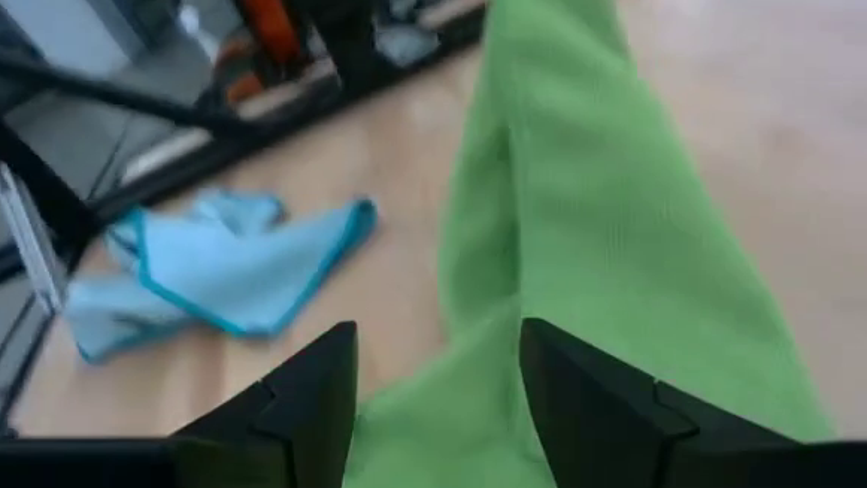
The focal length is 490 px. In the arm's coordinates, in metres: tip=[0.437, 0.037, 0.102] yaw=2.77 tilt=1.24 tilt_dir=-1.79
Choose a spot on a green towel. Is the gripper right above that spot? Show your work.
Green towel: pixel (567, 241)
Going straight down, the gripper lands: below the image
Offset right in the image ≈ 0.042 m
Offset up in the image ≈ 0.096 m
Image right, in the arm's axes = (cos(yaw), sin(yaw)) = (cos(2.77), sin(2.77)) = (-0.932, 0.363)
Image up, in the arm's axes = (-sin(yaw), cos(yaw)) = (-0.363, -0.932)
Move = offset right × image right + offset up × image up = 0.042 × (-0.932, 0.363) + 0.096 × (-0.363, -0.932) = (-0.074, -0.074) m
New position = tip + move = (0.437, 0.037) + (-0.074, -0.074) = (0.363, -0.037) m
Length of the move = √((-0.074)² + (-0.074)²) = 0.105 m
Lined up (within 0.02 m)? 0.105 ≥ 0.02, so no
